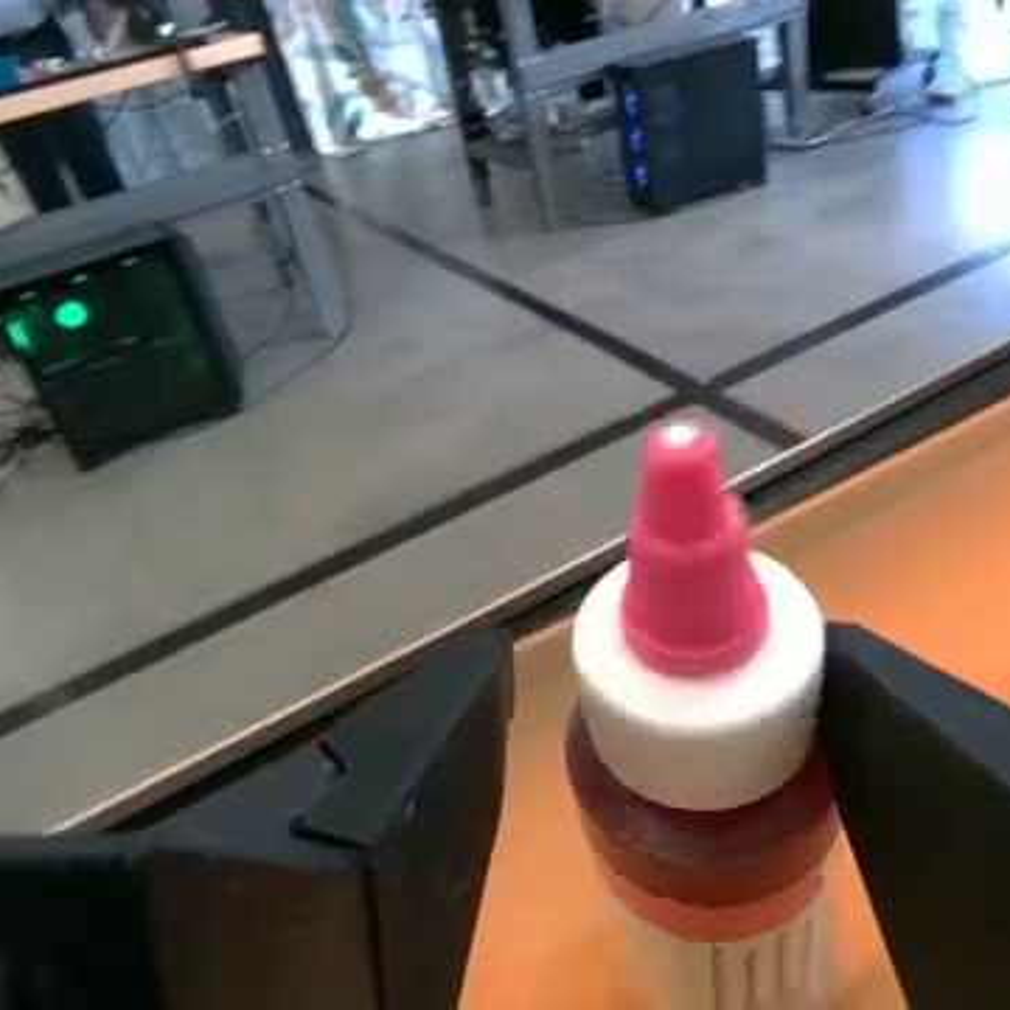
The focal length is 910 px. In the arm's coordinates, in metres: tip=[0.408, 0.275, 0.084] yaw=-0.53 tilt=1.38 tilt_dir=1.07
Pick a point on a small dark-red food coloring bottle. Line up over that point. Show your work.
Small dark-red food coloring bottle: pixel (699, 817)
Going straight down, the gripper lands at: (670, 672)
Error right in the picture ≈ 0.002 m
Error up in the picture ≈ -0.017 m
Picture right, in the arm's axes = (cos(yaw), sin(yaw)) = (cos(-0.53), sin(-0.53)) = (0.863, -0.506)
Picture up, in the arm's axes = (-sin(yaw), cos(yaw)) = (0.506, 0.863)
Move = error right * picture right + error up * picture up = 0.002 * (0.863, -0.506) + (-0.017) * (0.506, 0.863) = (-0.007, -0.016) m
New position = tip + move = (0.408, 0.275) + (-0.007, -0.016) = (0.401, 0.259) m
Length of the move = sqrt((-0.007)^2 + (-0.016)^2) = 0.017 m
Lined up before moving (within 0.02 m)? 0.017 < 0.02, so yes
